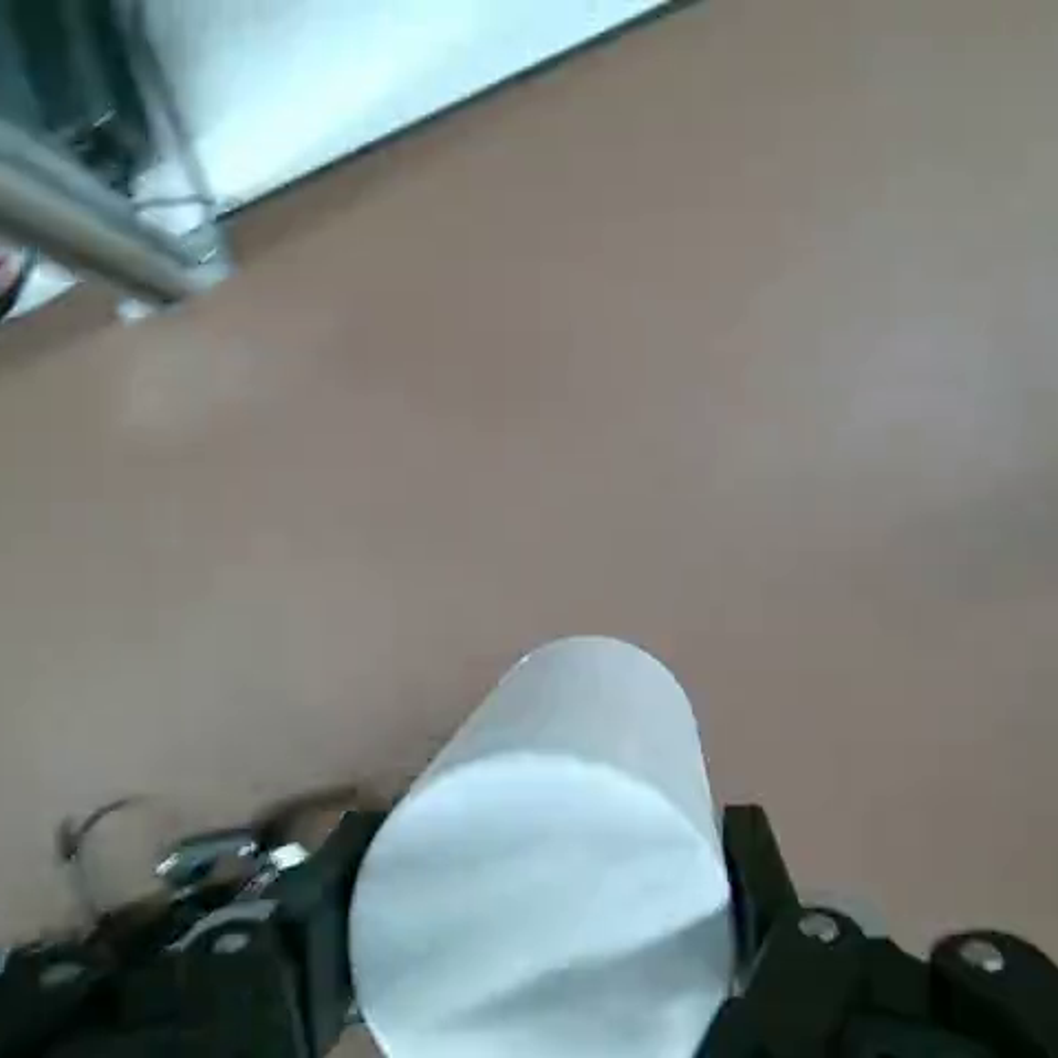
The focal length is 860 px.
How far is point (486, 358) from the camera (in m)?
0.52
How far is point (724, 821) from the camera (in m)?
0.14
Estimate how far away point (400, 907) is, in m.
0.12
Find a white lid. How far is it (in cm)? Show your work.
Pixel: (549, 871)
Edges: (371, 847), (721, 847)
Apparent size = 721 - 371 = 350 px
Physical size ~ 4.9 cm
Distance from the camera = focal length * physical size / apparent size = 860 * 4.9 / 350 = 12.0 cm
